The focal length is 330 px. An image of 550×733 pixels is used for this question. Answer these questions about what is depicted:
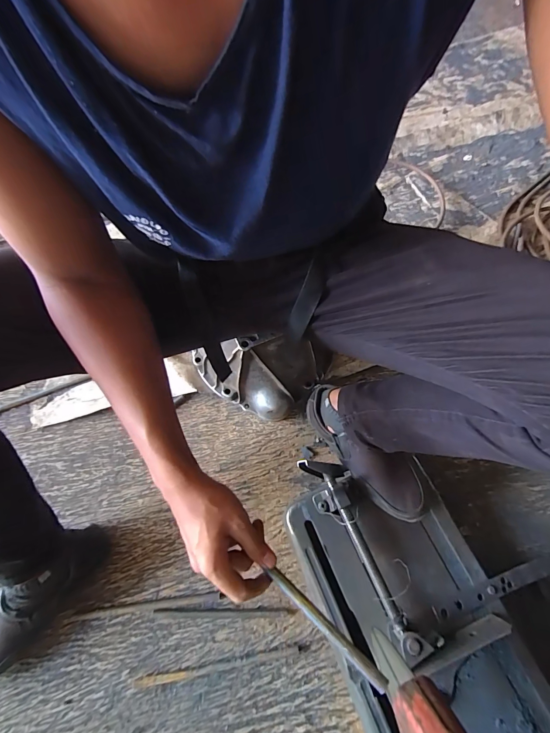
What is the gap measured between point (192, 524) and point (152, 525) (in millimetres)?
357

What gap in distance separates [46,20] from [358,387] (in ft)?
1.509

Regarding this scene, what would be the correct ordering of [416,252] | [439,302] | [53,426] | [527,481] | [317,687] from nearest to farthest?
1. [439,302]
2. [416,252]
3. [317,687]
4. [527,481]
5. [53,426]

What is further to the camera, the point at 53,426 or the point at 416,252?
the point at 53,426

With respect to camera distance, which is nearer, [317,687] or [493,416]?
[493,416]

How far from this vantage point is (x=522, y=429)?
0.277 m

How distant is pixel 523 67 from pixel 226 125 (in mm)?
1484

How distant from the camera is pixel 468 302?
0.285 m

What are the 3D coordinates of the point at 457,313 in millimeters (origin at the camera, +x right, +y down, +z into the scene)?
(161, -47, 288)

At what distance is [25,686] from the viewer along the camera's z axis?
0.510 m

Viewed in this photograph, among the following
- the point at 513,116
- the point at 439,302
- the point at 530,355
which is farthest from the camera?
the point at 513,116

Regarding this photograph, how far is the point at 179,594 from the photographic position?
55.7 cm

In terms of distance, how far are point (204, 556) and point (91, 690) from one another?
441mm

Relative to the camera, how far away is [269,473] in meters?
0.639

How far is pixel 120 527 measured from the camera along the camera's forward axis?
60.1 centimetres

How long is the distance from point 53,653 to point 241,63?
2.592ft

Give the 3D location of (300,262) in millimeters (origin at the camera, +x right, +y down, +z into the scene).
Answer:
(29, -117, 368)

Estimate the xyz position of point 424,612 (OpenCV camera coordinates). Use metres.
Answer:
(0.219, 0.361, 0.479)

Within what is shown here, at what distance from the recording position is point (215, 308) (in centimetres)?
40.4

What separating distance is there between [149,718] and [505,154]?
1526mm

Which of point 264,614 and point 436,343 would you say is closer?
point 436,343

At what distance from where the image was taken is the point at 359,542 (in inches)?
19.50

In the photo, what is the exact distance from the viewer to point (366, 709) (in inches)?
17.52
